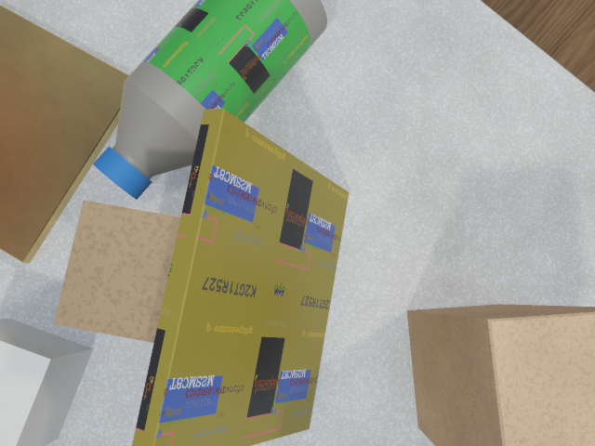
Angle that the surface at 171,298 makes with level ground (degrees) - 29 degrees
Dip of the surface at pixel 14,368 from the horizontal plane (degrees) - 0 degrees
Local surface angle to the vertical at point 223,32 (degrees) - 85 degrees
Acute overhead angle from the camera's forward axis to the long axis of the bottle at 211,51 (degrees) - 39 degrees
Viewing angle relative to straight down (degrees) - 8 degrees
